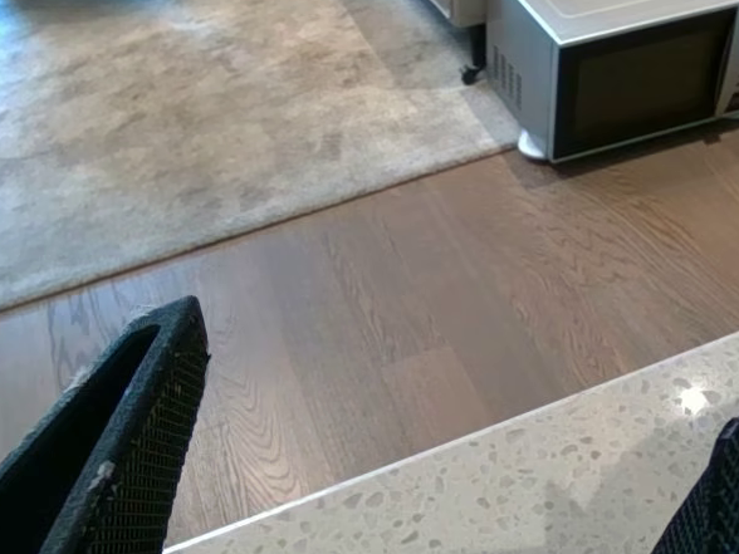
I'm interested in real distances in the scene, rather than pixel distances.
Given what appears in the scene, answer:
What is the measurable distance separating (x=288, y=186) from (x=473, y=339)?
1.814 feet

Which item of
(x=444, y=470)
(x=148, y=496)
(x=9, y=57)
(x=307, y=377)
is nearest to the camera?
(x=148, y=496)

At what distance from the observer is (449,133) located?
1.73 m

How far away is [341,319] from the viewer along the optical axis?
141.8 cm

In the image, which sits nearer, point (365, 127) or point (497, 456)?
point (497, 456)

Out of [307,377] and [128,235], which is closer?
[307,377]

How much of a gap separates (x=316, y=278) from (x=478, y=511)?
1.28 metres

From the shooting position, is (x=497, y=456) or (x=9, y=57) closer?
(x=497, y=456)

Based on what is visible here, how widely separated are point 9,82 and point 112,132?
1.256ft

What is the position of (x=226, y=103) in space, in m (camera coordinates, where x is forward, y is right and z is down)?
(1.912, -0.316, -0.388)

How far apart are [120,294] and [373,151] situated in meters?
0.58

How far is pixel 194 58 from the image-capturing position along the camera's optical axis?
2059 millimetres

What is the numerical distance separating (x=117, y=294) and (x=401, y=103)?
734 millimetres

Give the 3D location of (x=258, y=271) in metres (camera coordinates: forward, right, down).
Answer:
(1.525, -0.200, -0.006)

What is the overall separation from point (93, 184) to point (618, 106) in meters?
1.08

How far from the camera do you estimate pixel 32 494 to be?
0.260 ft

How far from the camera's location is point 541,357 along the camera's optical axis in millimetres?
1299

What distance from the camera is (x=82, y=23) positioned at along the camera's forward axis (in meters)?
2.24

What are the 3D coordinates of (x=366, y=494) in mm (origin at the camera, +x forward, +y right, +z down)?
(230, -1, 63)

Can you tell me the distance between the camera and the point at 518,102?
166.8cm

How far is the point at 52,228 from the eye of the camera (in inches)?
66.38

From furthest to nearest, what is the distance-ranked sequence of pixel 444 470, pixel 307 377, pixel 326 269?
1. pixel 326 269
2. pixel 307 377
3. pixel 444 470

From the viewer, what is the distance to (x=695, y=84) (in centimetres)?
152.4
